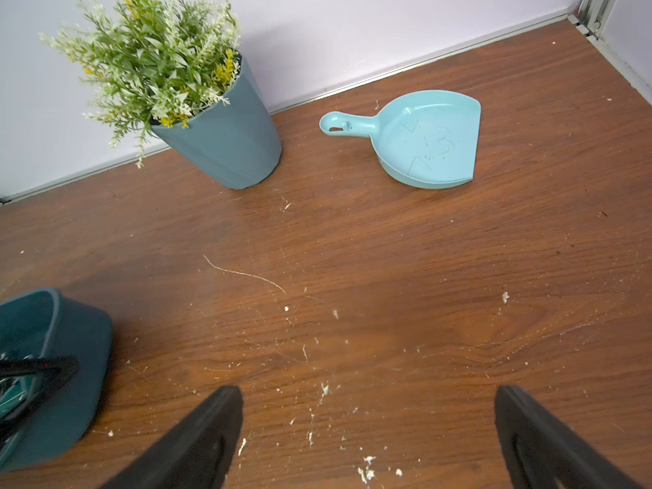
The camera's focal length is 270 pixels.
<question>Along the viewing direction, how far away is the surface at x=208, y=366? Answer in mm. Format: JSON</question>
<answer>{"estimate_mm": 310}</answer>
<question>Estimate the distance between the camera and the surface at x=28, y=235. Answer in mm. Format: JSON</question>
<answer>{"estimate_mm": 570}</answer>
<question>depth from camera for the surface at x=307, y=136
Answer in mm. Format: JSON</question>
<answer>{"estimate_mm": 442}</answer>
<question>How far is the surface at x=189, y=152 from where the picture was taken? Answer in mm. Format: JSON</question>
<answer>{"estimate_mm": 342}</answer>
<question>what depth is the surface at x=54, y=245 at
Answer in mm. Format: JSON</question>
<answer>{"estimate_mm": 526}</answer>
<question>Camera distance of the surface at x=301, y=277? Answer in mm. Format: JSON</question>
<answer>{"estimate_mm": 326}</answer>
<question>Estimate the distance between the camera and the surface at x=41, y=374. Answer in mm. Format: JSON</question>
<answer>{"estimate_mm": 274}</answer>
